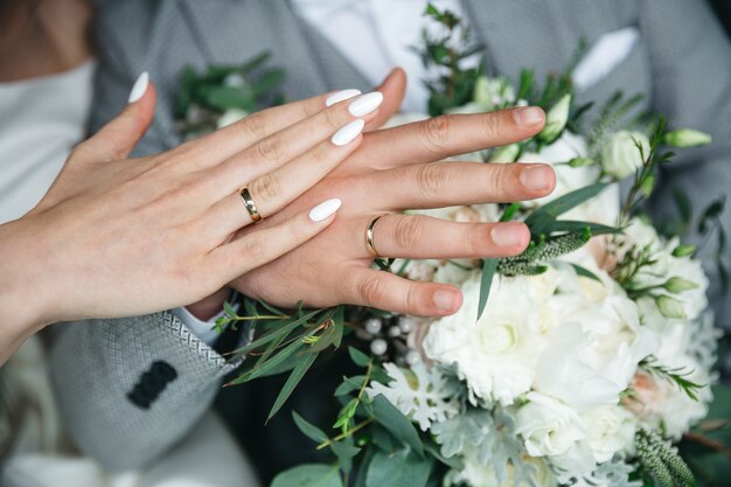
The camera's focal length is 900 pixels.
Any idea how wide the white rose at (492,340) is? about 69 millimeters
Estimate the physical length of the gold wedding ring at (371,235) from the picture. about 22 millimeters
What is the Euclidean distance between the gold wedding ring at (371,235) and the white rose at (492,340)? about 92 millimeters
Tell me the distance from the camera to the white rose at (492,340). about 487 millimeters
